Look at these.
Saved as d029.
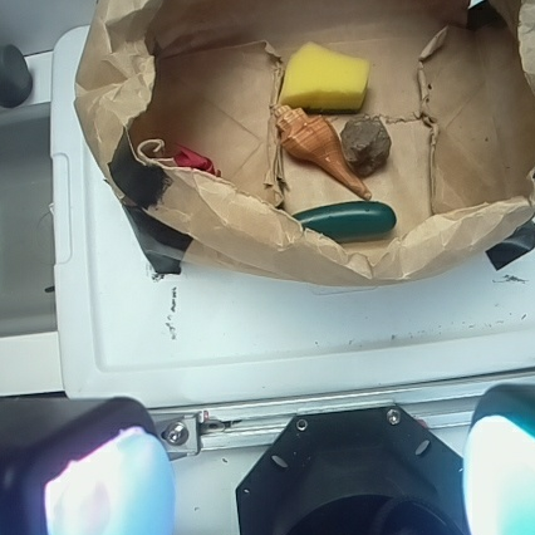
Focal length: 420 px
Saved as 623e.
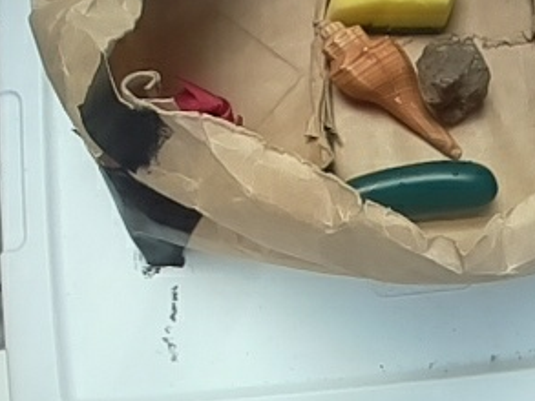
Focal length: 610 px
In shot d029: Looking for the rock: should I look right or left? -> right
